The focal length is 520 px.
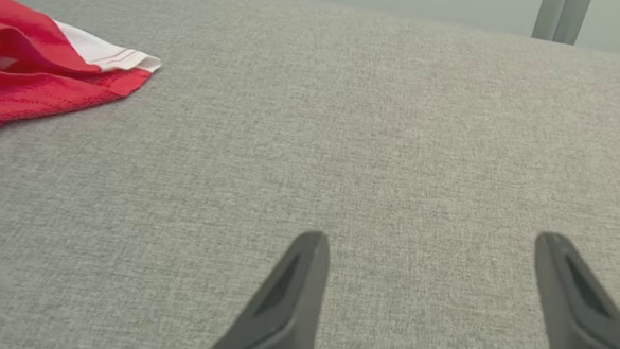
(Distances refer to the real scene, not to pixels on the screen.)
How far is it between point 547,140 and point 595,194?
0.044m

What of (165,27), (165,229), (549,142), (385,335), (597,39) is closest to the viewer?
(385,335)

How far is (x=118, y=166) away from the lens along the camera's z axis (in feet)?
0.751

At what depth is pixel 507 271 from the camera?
0.186 meters

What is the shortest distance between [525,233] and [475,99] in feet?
0.351

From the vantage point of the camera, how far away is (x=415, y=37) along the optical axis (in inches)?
13.78

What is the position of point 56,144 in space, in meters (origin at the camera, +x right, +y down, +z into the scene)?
(-0.104, -0.012, 0.239)

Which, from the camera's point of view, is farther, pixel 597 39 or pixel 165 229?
pixel 597 39

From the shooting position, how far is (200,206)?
21.1 cm

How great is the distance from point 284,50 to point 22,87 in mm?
131

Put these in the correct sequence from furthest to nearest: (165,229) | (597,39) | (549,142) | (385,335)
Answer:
(597,39) → (549,142) → (165,229) → (385,335)

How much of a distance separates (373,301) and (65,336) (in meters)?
0.096

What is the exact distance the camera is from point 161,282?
183 millimetres

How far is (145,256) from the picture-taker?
0.630ft

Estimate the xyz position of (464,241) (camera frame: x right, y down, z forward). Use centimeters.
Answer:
(6.1, 2.6, 19.7)

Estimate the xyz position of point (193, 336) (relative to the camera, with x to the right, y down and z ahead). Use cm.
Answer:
(-3.6, 5.1, 16.8)

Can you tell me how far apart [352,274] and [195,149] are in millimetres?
94

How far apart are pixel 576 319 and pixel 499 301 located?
0.104 metres

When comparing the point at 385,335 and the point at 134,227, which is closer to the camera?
the point at 385,335

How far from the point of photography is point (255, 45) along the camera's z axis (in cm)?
32.0

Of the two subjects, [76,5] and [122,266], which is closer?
[122,266]

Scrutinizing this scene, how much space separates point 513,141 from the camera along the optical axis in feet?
0.826

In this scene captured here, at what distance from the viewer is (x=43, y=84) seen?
0.257 meters
